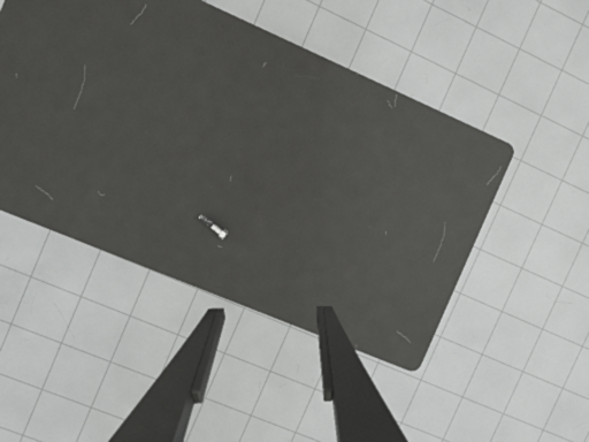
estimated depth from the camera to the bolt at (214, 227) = 26.3 centimeters.
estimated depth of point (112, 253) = 26.5 centimeters.
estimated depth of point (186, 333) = 27.5 centimeters.
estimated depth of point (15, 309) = 26.6 centimeters.
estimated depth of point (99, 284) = 26.9 centimeters.
